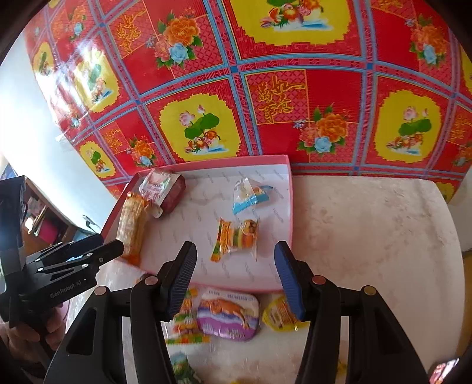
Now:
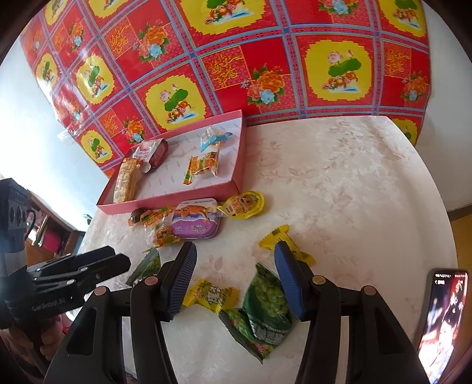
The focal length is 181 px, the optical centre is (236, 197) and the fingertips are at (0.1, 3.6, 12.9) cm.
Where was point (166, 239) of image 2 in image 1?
[193, 337]
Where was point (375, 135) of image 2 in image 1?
[426, 212]
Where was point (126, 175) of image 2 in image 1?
[131, 220]
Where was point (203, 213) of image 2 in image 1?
[240, 315]
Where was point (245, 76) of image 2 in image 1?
[302, 113]
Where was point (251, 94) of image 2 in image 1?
[304, 139]
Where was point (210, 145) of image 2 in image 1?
[247, 208]
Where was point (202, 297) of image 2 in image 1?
out of view
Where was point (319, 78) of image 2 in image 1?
[386, 134]
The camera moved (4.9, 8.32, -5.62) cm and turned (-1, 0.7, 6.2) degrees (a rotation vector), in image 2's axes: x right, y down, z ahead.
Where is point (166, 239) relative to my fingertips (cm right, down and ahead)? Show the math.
In image 1: (193, 337)
Lens distortion: too large to triangulate
Depth by eye ≈ 18.4 cm
Right of the camera ≈ -7.6 cm
Down from the camera ≈ 4.6 cm
From the fingertips = (right, down, depth) - fingertips = (-7.6, 4.6, 18.4) - (0.1, 3.6, 12.9) = (-7.7, 1.0, 5.5) cm
Would closing now pinch that exact spot? no
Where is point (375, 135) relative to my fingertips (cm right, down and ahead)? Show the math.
In image 1: (426, 212)
Lens distortion: too large to triangulate
Depth by eye ≈ 20.1 cm
Right of the camera ≈ 21.0 cm
Down from the camera ≈ -9.3 cm
From the fingertips = (right, down, depth) - fingertips = (21.0, -9.3, 20.1) - (0.1, 3.6, 12.9) = (20.9, -12.9, 7.2) cm
Would closing now pinch that exact spot? no
